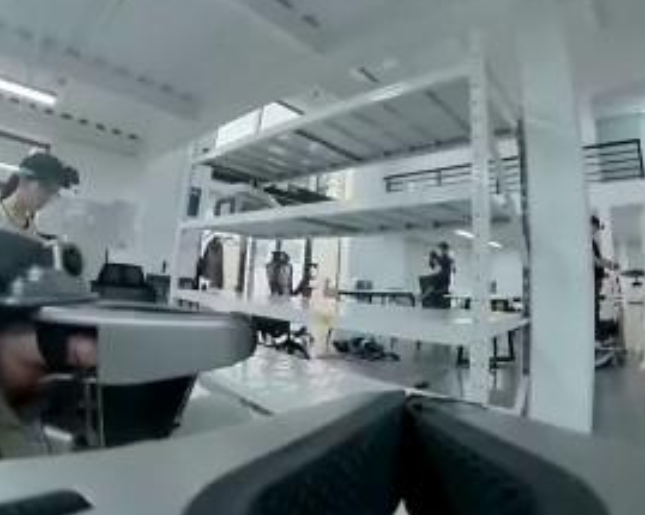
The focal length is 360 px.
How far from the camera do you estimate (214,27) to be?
242.3 cm

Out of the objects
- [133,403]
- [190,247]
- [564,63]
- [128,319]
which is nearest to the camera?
[128,319]

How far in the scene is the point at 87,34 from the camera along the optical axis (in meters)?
2.534

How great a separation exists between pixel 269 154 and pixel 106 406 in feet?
6.674

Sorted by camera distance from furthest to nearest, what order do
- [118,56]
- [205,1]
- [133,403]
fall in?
[118,56], [205,1], [133,403]

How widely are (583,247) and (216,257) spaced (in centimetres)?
571.5

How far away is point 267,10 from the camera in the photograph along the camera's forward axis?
2032mm

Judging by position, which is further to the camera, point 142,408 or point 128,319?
point 142,408

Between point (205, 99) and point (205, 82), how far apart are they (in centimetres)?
38.9

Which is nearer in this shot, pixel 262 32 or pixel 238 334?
pixel 238 334

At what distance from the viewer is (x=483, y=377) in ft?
3.063

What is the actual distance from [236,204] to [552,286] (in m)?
1.770

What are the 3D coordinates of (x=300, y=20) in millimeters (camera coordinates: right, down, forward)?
(-212, -1634, 2224)

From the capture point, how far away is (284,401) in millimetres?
1553

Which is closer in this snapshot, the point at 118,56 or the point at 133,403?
the point at 133,403

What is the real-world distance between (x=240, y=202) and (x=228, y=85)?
5.865 ft

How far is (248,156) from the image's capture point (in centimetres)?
217.0

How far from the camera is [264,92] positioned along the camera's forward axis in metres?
2.997

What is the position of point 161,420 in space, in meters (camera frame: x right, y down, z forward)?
(-0.102, 0.102, 0.220)

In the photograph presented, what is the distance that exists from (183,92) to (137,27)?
1088 millimetres

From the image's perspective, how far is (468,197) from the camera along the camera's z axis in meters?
0.993

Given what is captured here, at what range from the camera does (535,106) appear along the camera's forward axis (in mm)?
1255

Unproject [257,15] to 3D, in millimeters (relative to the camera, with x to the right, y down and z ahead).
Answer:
(-468, -1495, 2002)
